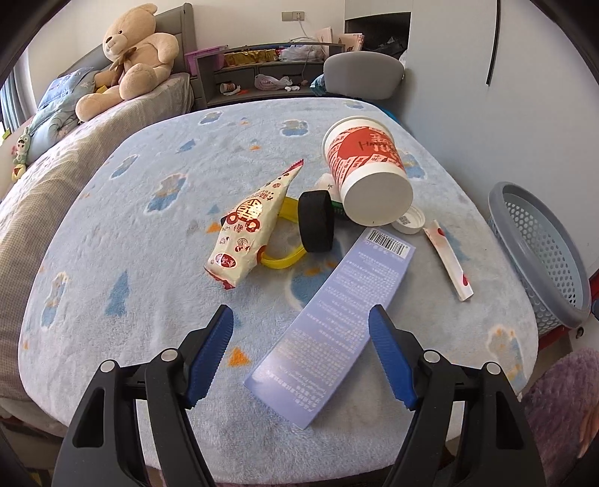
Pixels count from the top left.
viewer distance to the blue-blanketed table at (150, 232)	22 centimeters
camera depth of the red-and-white paper cup at (367, 176)	14 centimeters
the purple box at (337, 318) observed depth	13 centimeters
